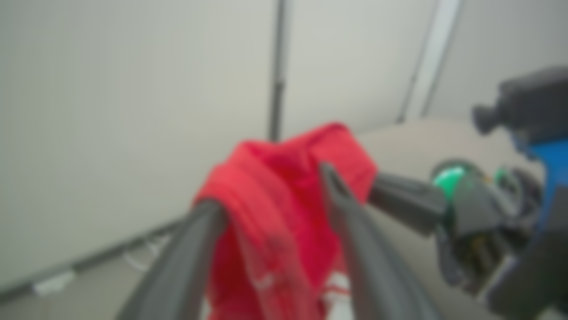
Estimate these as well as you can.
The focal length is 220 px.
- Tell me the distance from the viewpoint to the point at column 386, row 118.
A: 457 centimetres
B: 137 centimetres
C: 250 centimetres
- B
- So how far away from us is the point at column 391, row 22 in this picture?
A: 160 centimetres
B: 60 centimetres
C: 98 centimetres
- C
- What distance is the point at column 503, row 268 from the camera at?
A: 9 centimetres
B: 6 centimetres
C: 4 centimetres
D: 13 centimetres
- A
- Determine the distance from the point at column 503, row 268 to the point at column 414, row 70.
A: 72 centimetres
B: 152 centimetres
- B
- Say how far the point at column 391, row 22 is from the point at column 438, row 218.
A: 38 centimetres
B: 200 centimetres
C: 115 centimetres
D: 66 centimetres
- C
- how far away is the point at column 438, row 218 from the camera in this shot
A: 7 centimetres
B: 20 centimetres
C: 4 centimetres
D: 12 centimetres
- D
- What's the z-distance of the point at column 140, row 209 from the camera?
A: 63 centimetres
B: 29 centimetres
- A
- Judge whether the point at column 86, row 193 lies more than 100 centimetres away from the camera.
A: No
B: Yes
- A
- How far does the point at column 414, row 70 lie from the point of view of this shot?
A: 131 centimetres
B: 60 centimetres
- A
